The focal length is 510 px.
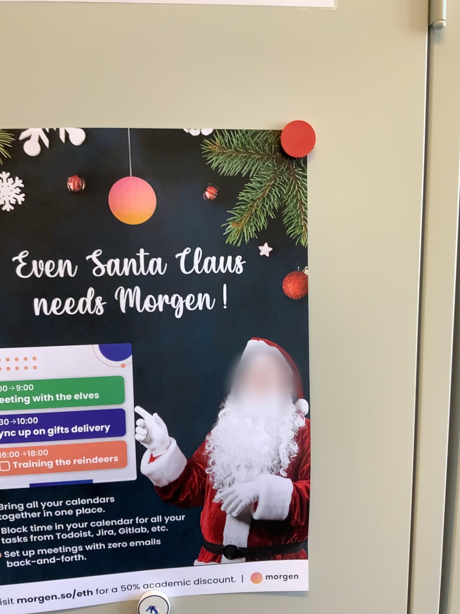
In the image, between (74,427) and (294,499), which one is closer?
(74,427)

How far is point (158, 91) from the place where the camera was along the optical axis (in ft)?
1.38

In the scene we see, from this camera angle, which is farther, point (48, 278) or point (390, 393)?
point (390, 393)

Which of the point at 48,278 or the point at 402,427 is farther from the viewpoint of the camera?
the point at 402,427

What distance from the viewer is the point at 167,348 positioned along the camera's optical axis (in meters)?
0.44

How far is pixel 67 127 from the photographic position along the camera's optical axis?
417 millimetres

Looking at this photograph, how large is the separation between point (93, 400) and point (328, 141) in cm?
30

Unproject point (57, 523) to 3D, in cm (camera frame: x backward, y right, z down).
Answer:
(-45, -15, 19)

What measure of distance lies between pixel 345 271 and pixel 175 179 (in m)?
0.17

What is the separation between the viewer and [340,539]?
1.61 ft

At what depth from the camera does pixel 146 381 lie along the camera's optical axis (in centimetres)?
44

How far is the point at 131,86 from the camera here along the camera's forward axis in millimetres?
417

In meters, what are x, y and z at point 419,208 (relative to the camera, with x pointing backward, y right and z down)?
(-0.46, 0.17, -0.08)

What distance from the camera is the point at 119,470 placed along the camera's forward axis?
45cm

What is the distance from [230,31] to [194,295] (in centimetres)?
22

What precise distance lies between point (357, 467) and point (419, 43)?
1.25ft

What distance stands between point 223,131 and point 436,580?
0.48m

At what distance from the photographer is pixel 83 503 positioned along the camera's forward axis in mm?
450

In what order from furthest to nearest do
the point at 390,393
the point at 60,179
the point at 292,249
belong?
1. the point at 390,393
2. the point at 292,249
3. the point at 60,179

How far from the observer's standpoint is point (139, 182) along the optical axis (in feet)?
1.39

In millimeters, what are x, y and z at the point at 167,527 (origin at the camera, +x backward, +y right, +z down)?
(-464, -55, 205)

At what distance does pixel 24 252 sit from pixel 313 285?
0.81 feet

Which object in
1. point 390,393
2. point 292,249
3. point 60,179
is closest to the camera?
point 60,179
